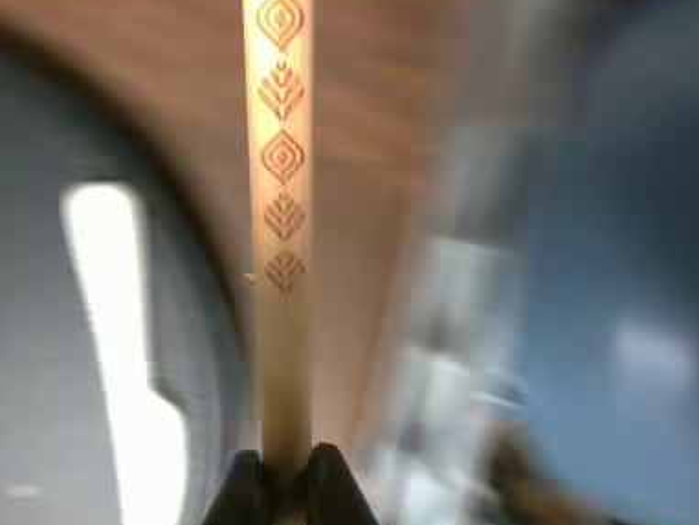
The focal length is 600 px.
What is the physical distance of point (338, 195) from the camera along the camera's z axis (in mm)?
274

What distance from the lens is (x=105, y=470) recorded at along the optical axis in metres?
0.270

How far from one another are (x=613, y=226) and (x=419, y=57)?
141 mm

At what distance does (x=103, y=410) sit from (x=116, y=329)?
40 mm

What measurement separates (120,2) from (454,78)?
5.96 inches

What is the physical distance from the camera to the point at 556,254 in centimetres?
17.2

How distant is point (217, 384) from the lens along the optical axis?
270 mm

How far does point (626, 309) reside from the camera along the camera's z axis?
16.4cm

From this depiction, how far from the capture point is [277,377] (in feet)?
0.255

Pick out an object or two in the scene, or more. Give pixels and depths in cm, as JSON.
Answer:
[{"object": "wooden chopstick", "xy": [285, 155], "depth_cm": 7.0}]

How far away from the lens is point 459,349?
11.14 inches

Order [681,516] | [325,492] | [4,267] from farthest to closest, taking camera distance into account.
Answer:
[4,267] > [681,516] > [325,492]

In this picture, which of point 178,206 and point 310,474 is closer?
point 310,474

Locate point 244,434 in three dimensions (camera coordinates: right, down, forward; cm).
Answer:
(-5.0, 8.1, 27.5)

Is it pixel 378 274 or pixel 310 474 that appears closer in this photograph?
pixel 310 474

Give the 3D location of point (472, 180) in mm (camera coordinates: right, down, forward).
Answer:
(55, -37, 278)

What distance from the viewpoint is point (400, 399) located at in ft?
0.935

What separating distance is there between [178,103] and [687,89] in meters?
0.192
